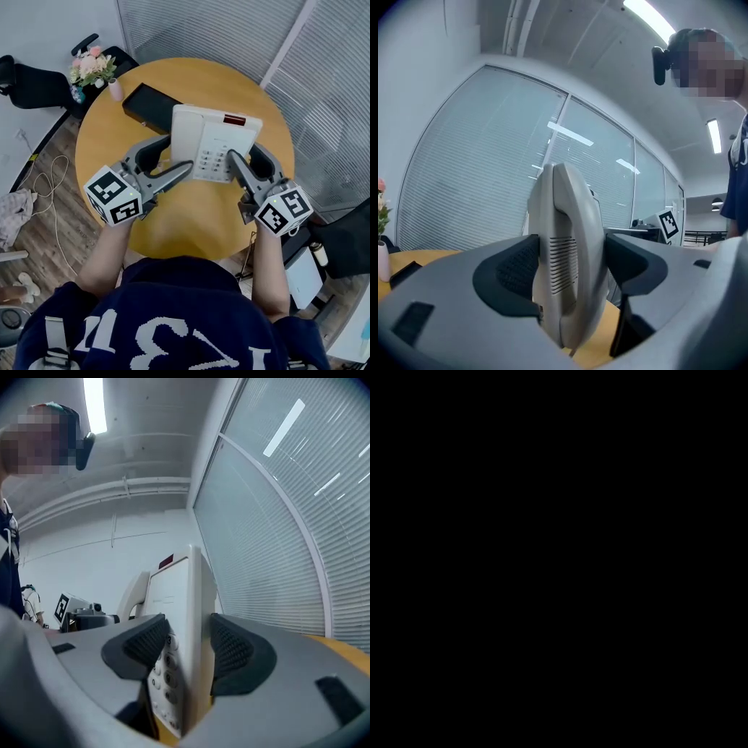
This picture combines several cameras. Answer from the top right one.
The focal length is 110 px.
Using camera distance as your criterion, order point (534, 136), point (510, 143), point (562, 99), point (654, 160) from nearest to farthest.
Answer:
point (510, 143), point (534, 136), point (562, 99), point (654, 160)

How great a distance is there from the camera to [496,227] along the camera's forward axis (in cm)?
66.2

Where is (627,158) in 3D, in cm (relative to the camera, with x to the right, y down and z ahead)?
(79.6, -33.3, 120.8)

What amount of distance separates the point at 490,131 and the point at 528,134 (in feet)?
0.971

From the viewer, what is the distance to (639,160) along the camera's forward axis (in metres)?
1.322

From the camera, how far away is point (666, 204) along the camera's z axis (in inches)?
59.61

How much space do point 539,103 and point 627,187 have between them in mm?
1300

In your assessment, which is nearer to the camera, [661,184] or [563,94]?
[563,94]

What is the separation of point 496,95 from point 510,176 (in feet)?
2.533

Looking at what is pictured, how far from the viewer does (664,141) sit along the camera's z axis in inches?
76.12

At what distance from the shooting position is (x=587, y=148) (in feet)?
3.303

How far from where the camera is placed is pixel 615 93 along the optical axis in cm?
139.3

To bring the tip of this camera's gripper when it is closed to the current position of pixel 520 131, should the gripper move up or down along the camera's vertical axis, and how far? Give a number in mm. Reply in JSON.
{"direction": "up", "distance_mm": 474}

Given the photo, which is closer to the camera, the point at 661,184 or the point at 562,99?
the point at 562,99

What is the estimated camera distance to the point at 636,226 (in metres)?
0.212

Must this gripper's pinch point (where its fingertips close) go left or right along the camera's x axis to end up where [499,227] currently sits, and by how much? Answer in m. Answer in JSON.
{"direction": "left", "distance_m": 0.450}

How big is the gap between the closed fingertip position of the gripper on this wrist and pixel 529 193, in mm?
712

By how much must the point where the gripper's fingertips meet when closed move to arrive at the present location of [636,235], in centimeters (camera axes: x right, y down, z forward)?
(11.8, 4.4, 5.9)

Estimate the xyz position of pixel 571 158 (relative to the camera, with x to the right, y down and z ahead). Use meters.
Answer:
(0.077, -0.231, 0.929)

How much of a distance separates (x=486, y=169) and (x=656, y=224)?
90.5 centimetres

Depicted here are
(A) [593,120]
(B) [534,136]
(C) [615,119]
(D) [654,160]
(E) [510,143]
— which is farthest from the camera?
(D) [654,160]

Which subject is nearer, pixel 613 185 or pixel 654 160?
pixel 613 185

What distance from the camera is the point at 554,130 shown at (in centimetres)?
90.2

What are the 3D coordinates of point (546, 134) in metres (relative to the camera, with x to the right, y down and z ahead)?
(-0.149, -0.432, 0.875)

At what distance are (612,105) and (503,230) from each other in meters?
1.963

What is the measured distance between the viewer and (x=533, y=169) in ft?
2.645

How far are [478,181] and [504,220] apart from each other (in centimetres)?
32.3
